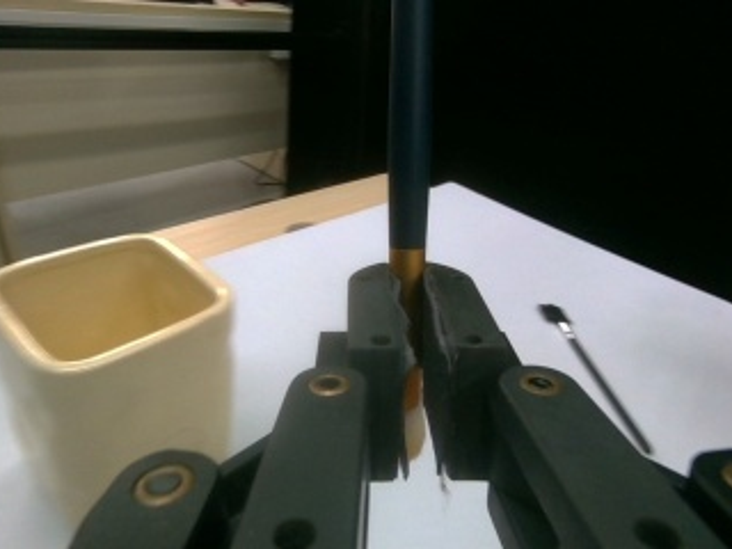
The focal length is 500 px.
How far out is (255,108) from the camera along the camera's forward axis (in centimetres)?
178.9

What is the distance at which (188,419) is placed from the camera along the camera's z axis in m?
0.221

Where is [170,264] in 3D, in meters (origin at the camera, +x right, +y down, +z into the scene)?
(-0.097, -0.005, 0.245)

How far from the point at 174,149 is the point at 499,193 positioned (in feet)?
3.430

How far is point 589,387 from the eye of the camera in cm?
37.3

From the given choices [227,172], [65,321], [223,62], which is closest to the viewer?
[65,321]

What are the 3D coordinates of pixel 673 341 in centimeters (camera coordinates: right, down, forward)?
(27.4, 6.0, 44.2)

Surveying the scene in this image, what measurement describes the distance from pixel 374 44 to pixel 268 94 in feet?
1.831

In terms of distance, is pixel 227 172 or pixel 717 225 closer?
pixel 717 225

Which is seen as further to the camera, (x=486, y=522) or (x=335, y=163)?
(x=335, y=163)

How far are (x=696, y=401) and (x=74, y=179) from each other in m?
1.536

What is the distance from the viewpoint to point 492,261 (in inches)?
20.54

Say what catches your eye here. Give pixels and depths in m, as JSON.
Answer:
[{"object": "dark makeup brush", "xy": [408, 138], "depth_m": 0.080}]

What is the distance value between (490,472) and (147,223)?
185.6 centimetres

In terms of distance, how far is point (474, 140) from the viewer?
1.278 m

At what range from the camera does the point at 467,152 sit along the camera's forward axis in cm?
130.6

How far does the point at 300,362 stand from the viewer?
1.146 feet

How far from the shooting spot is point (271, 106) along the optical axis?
184.1 centimetres
